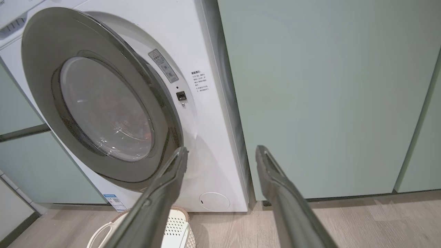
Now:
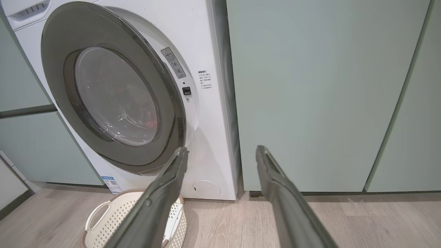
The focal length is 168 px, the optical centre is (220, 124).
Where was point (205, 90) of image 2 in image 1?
[201, 92]
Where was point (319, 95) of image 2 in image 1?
[334, 86]
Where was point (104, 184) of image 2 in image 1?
[107, 202]
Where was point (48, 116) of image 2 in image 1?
[43, 136]
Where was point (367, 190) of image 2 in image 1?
[398, 190]
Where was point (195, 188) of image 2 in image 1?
[202, 201]
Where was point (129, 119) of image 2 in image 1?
[124, 131]
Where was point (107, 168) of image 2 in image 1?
[108, 186]
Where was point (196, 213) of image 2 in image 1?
[206, 228]
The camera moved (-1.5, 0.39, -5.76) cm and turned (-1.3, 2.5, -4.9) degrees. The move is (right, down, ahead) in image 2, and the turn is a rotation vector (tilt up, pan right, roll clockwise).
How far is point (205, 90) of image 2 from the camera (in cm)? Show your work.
Match in image 1: (201, 92)
Lens distortion: small
Corrected for the turn = (201, 92) rotated by (1.3, -2.5, 4.9) degrees = (196, 86)
Disparity in x = 196 - 205 = -9 px, too small to triangulate
Depth by eye ≈ 45.2 cm
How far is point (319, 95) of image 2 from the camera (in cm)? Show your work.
Match in image 1: (334, 86)
Lens distortion: small
Corrected for the turn = (334, 86) rotated by (1.3, -2.5, 4.9) degrees = (327, 92)
Disparity in x = 327 - 319 = 8 px, too small to triangulate
Depth by eye ≈ 42.6 cm
